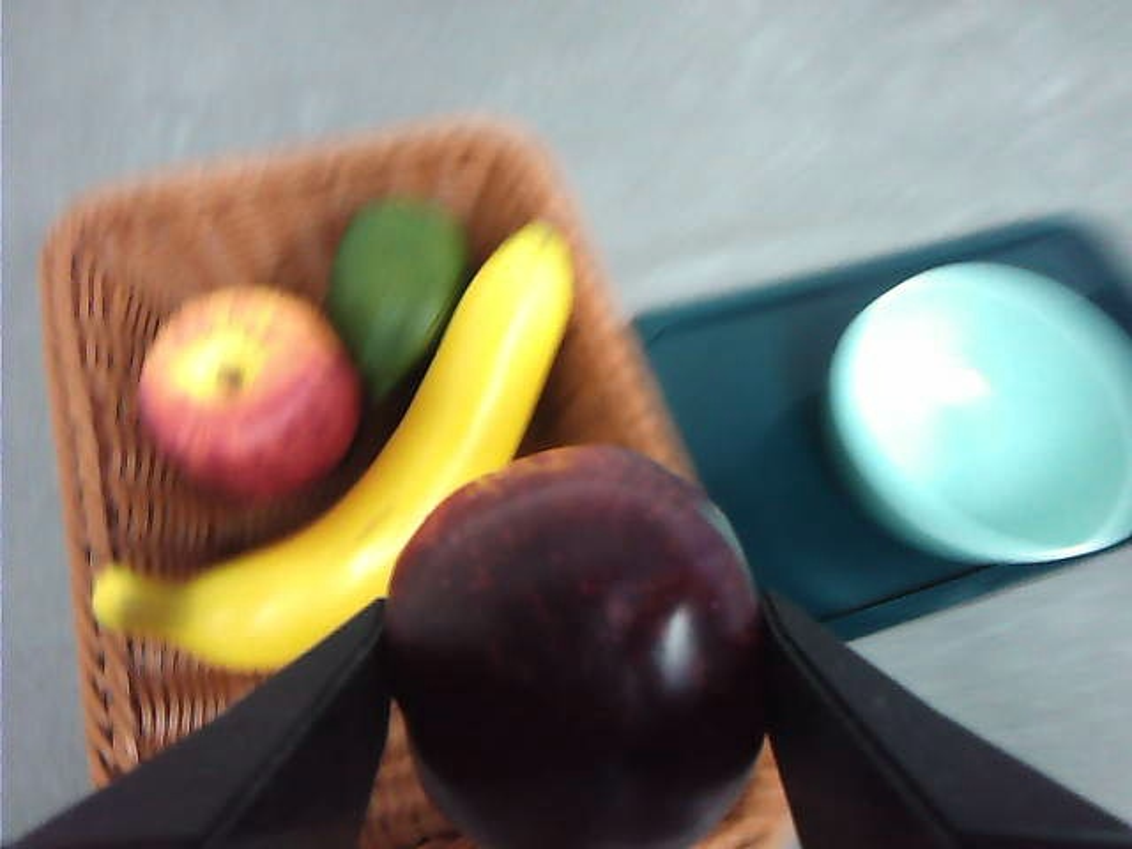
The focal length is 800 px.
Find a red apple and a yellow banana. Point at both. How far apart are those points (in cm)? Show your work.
Red apple: at (250, 391), depth ≈ 26.4 cm
Yellow banana: at (381, 497), depth ≈ 27.8 cm
Difference across the image ≈ 5.3 cm
Depth difference = 27.8 − 26.4 = 1.4 cm
Distance = √(difference across the image² + depth difference²) = √(5.3² + 1.4²) = 5.5 cm
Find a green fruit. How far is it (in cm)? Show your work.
Pixel: (398, 285)
Edges: (331, 266), (443, 322)
Size in pixels = √((443 − 331)² + (322 − 266)²) = 125 px
Physical size ≈ 4.7 cm
Depth = focal length × physical size / size in pixels = 800 × 4.7 / 125 = 30.1 cm
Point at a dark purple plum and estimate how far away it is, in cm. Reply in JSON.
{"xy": [575, 646], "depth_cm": 9.4}
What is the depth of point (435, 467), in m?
0.280
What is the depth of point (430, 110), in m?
0.416
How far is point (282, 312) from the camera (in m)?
0.276
